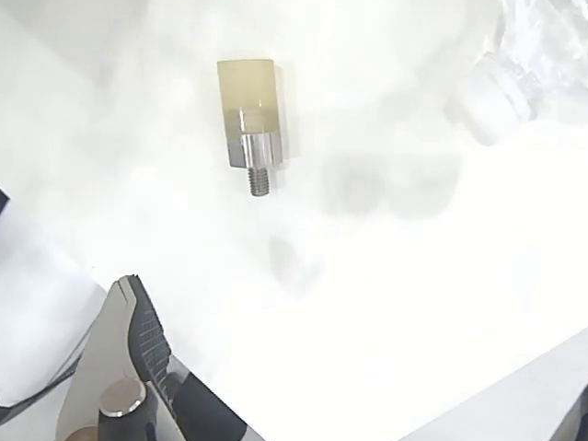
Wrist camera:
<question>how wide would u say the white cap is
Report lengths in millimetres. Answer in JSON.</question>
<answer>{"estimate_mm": 29}</answer>
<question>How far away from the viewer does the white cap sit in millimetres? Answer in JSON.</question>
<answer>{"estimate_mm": 172}</answer>
